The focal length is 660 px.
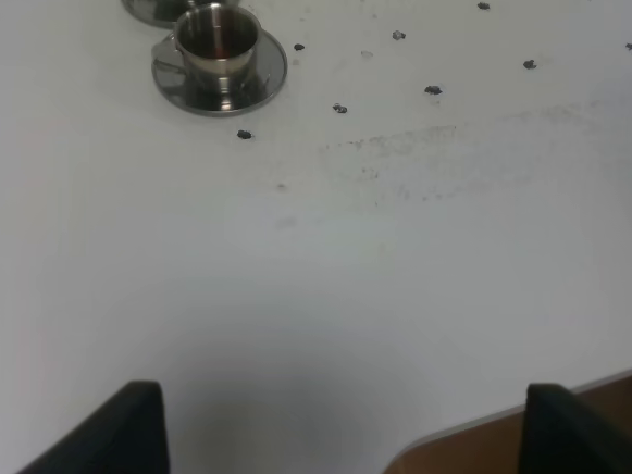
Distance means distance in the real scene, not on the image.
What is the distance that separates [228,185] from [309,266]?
79 millimetres

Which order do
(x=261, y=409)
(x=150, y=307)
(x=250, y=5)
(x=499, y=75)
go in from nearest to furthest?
(x=261, y=409), (x=150, y=307), (x=499, y=75), (x=250, y=5)

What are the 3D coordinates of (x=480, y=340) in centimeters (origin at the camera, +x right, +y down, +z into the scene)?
(9.3, 5.9, 37.1)

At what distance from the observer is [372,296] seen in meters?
0.384

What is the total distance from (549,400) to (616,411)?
0.292m

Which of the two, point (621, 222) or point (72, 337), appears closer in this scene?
point (72, 337)

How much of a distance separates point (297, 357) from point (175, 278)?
0.281ft

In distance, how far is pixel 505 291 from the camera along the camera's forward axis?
1.276 ft

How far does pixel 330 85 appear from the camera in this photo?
0.476 m

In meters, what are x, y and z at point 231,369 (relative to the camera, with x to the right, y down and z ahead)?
(-0.046, 0.071, 0.357)

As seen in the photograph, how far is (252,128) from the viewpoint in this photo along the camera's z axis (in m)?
0.450

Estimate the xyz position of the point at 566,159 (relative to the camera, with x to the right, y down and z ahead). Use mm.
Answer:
(169, -53, 446)

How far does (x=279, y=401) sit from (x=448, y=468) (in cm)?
9.4

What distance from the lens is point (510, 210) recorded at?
16.59 inches

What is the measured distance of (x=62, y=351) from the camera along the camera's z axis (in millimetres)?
359

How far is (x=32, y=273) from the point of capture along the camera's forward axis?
0.384 meters

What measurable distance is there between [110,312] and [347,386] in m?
0.138

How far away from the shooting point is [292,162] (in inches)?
17.15

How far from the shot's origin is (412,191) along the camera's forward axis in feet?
1.399

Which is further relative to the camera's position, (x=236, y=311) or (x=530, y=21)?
(x=530, y=21)

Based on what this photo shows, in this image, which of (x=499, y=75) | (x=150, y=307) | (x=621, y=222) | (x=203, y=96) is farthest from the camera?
(x=499, y=75)

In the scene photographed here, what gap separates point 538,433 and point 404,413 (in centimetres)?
24.4

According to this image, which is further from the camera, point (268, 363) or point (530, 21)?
point (530, 21)
